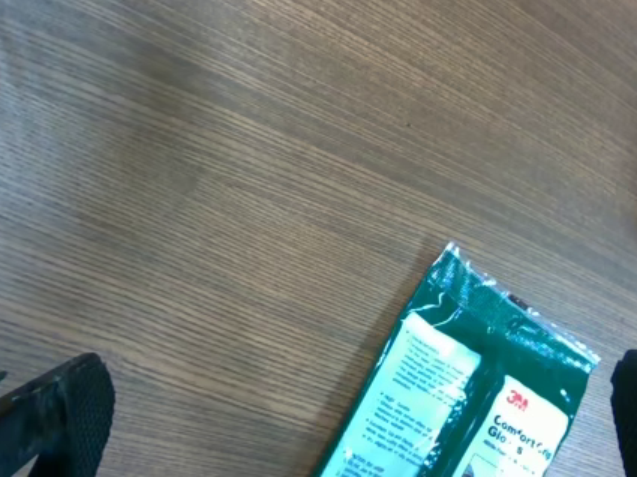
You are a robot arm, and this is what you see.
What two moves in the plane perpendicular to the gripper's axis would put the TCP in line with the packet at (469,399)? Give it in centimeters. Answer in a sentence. To line the gripper up with the packet at (469,399) in its own frame, it should move 6.0 cm to the right and 14.5 cm down.
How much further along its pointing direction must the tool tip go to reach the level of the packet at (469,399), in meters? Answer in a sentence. The packet at (469,399) lies ahead of the gripper tips, along the gripper axis, by 0.128 m.
